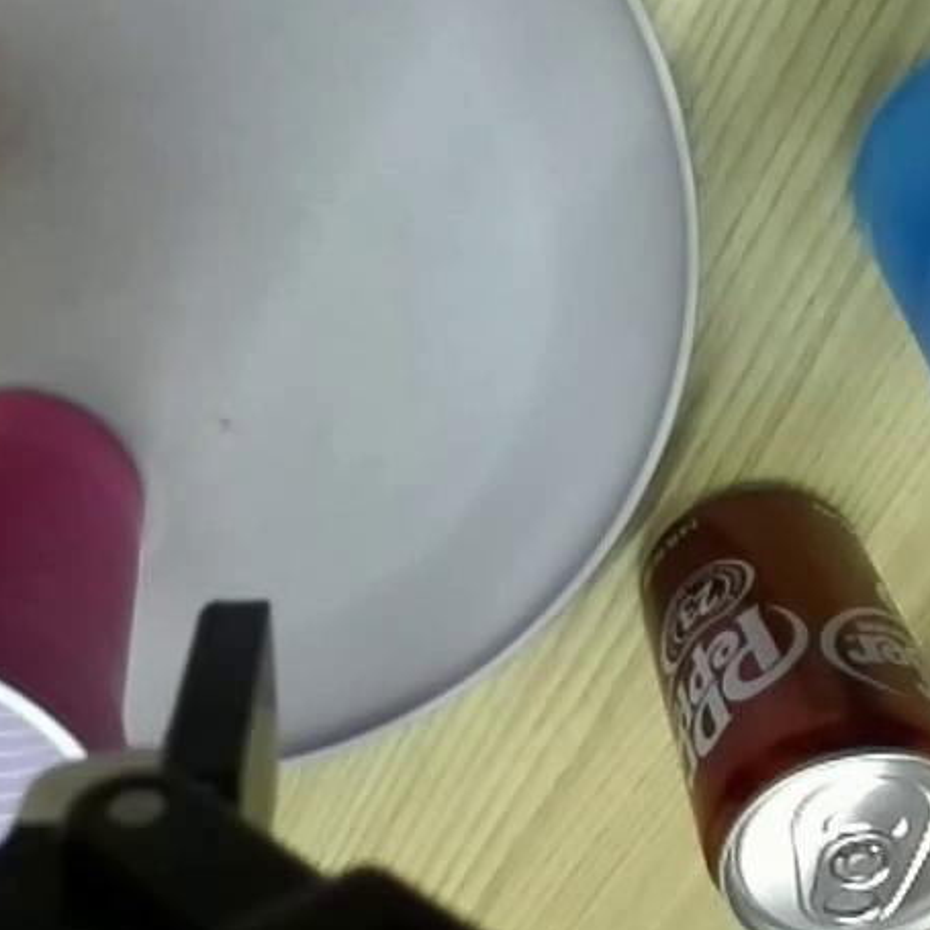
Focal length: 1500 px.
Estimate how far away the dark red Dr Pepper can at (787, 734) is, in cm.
29.5
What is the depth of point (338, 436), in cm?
35.9
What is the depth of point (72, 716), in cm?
26.1
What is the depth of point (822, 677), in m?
0.292
